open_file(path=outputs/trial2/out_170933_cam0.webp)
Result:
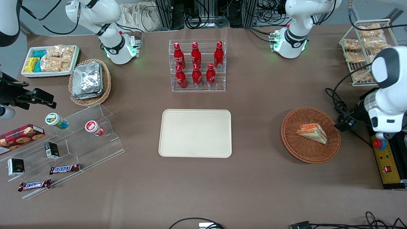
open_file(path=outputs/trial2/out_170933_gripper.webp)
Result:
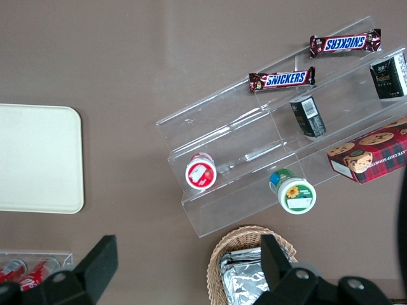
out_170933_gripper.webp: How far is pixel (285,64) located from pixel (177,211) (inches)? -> Straight line: 16.4 inches.
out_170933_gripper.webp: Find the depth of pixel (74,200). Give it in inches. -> Roughly 23.9 inches.
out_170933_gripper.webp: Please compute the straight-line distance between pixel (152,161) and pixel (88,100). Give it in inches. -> Around 7.8 inches, point to point.
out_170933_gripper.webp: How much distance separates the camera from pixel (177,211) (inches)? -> The camera is 24.0 inches from pixel (177,211).
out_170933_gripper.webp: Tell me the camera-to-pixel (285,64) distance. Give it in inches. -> I'd estimate 21.5 inches.
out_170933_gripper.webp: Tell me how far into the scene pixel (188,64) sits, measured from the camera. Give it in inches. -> Pixel (188,64) sits about 21.7 inches away.
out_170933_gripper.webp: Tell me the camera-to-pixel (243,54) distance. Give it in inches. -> Its depth is about 21.5 inches.
